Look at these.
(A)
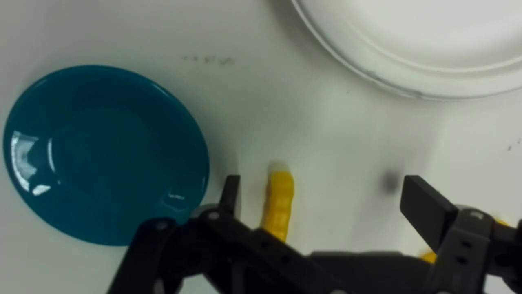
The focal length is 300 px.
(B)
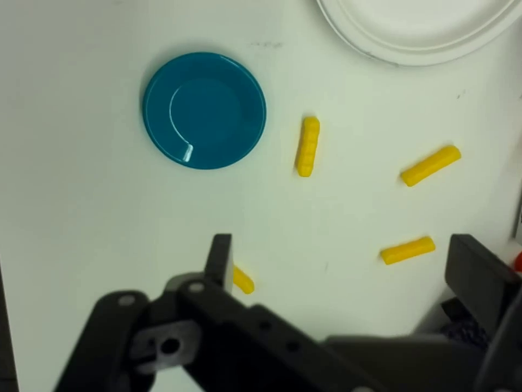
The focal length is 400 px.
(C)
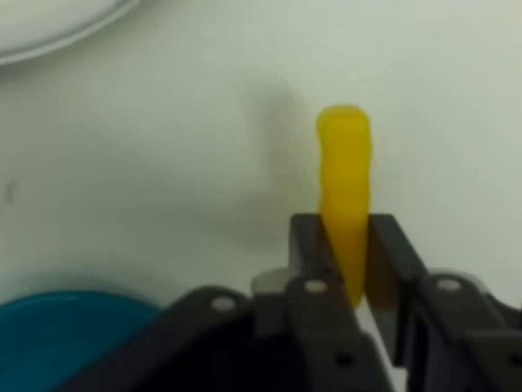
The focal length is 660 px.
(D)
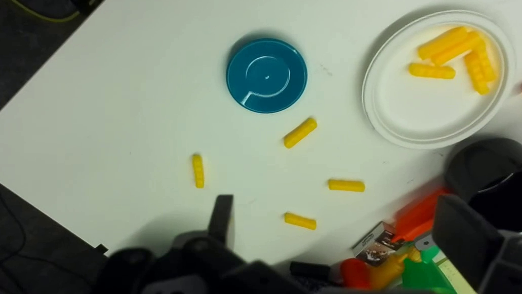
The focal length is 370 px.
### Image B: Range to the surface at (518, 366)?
The camera is 0.077 m from the surface at (518, 366).

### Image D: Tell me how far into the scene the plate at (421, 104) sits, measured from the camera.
Somewhere near 0.481 m.

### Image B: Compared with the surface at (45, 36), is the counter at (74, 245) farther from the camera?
yes

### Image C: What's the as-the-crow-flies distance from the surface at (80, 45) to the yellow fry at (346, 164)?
That's roughly 0.077 m.

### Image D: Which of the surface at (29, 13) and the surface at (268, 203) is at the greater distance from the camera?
The more distant is the surface at (29, 13).

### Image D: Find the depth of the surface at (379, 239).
About 0.587 m from the camera.

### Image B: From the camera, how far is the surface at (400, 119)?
The depth is 0.348 m.

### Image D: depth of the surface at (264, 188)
Close to 0.563 m.

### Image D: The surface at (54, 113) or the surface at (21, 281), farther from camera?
The surface at (21, 281) is further.

